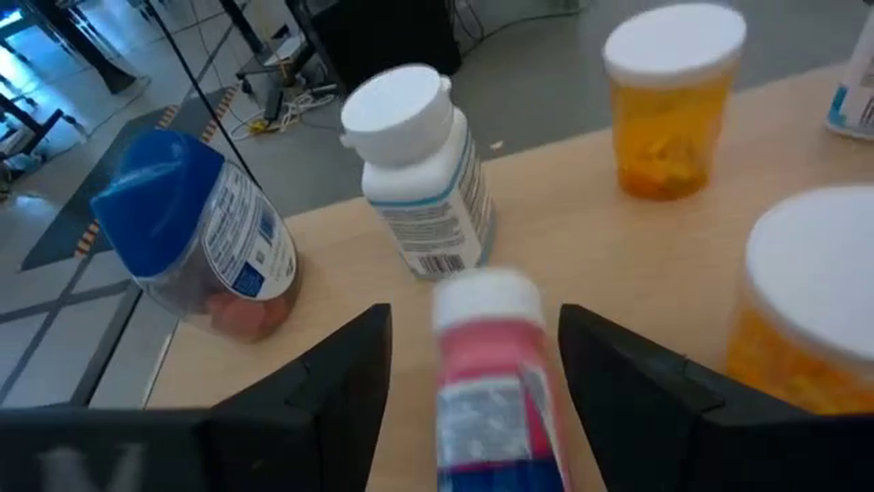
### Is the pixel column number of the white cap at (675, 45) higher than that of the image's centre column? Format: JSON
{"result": "yes"}

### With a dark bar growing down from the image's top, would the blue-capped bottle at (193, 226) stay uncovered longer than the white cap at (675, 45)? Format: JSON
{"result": "yes"}

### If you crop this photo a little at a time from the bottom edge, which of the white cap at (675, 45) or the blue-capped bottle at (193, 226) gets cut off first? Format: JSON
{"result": "the blue-capped bottle"}

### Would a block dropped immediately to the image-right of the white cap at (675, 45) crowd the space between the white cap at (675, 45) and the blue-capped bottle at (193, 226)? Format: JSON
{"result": "no"}

